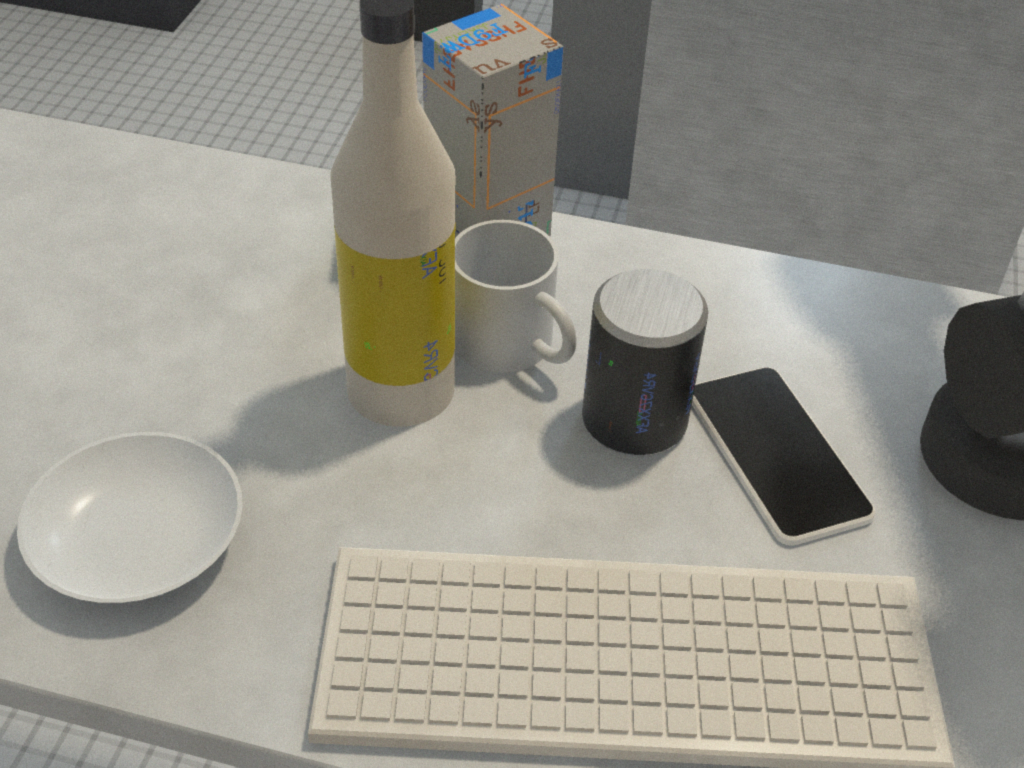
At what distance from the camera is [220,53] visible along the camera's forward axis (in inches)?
117.25

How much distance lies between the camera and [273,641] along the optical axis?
79.2 centimetres

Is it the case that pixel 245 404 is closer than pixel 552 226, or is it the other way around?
pixel 245 404

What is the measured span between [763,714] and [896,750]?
7.4 cm

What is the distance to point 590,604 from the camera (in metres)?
0.797

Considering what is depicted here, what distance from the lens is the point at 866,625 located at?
793 millimetres

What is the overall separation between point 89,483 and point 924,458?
556 mm

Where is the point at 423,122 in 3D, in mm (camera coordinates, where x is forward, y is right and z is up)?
(780, -52, 153)

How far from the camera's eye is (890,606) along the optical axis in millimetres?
806

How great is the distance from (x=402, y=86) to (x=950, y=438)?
0.426 meters

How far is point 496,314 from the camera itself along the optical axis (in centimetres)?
91.8

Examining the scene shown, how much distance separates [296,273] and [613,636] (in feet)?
1.337

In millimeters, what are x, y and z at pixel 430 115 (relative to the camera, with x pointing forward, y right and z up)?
(944, -58, 190)

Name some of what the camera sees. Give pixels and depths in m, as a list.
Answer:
- bowl (129,517): 0.849 m
- box (496,114): 0.896 m

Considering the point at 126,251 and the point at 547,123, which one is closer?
the point at 547,123

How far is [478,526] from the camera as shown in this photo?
2.815 feet

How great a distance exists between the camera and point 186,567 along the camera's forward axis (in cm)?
81.8

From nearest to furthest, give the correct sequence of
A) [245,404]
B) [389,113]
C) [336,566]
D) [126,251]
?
[389,113]
[336,566]
[245,404]
[126,251]
